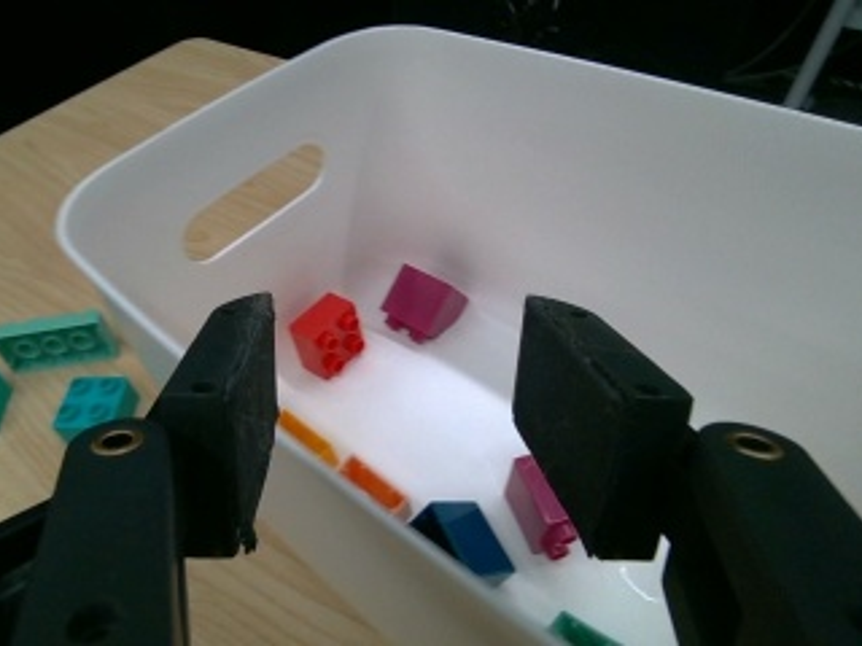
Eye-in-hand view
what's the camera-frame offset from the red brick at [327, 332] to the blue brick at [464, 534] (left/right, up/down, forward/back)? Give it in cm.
5.6 centimeters to the right, 7.8 centimeters down and 6.5 centimeters back

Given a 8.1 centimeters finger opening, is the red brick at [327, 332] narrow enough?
yes

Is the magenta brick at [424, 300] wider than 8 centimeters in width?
no

